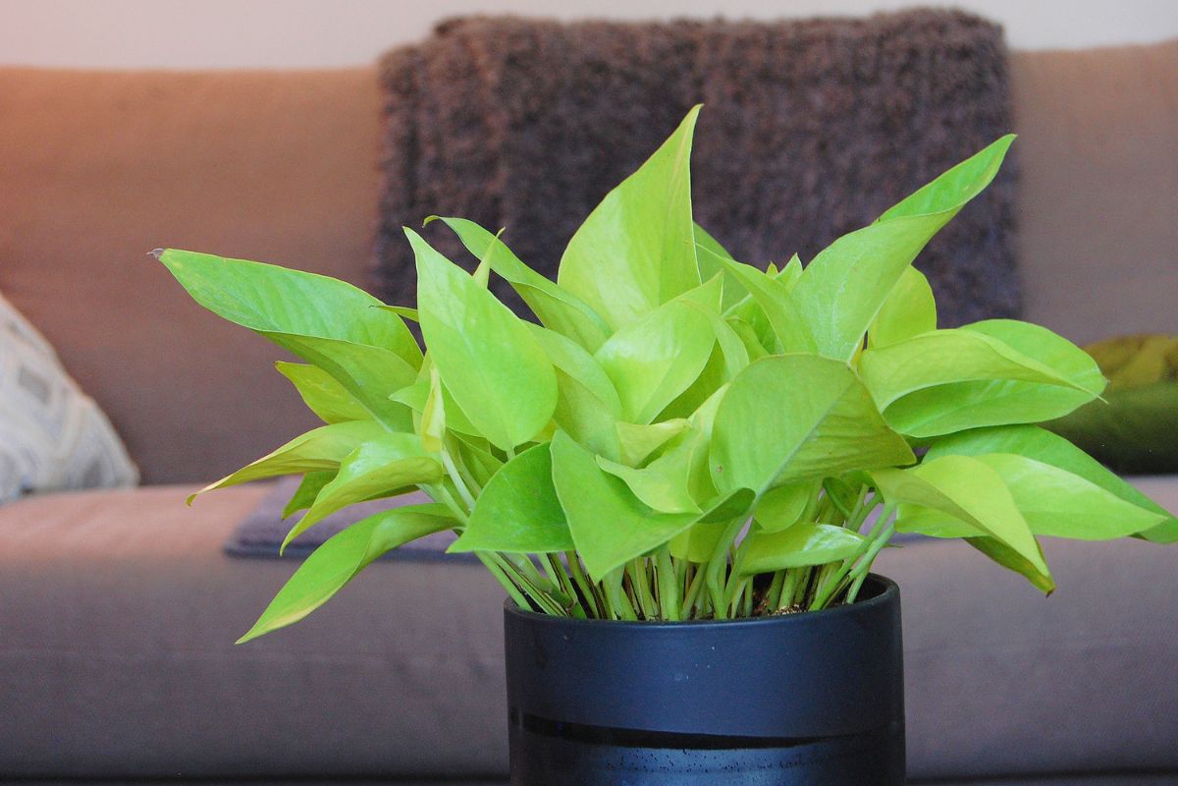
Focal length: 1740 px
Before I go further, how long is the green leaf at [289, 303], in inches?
Approx. 3.9 in.

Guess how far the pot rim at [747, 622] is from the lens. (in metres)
Approx. 0.588 m.

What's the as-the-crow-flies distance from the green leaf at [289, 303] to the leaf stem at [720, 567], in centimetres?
Approx. 18.5 cm.

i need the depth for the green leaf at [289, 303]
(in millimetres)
Approx. 642 mm.

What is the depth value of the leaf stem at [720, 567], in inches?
Approx. 24.6 in.

